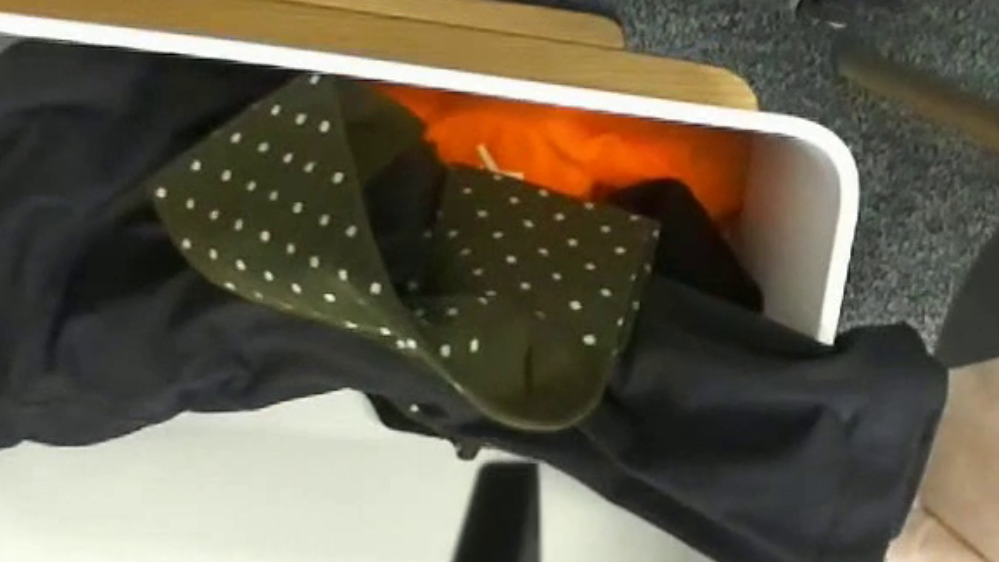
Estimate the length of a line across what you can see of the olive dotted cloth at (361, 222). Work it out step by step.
Actual span ≈ 17.2 cm
Edge pixels: (198, 144), (626, 351)
Apparent span = √((626 - 198)² + (351 - 144)²) = 475 px
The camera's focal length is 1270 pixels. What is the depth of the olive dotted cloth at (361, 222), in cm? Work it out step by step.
Depth = focal length · actual span / apparent span = 1270 · 17.2 / 475 = 46.0 cm
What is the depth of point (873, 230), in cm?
127.2
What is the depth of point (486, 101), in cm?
51.8
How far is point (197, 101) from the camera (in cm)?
47.8
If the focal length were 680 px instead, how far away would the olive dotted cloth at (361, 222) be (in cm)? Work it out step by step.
Depth = focal length · actual span / apparent span = 680 · 17.2 / 475 = 24.6 cm
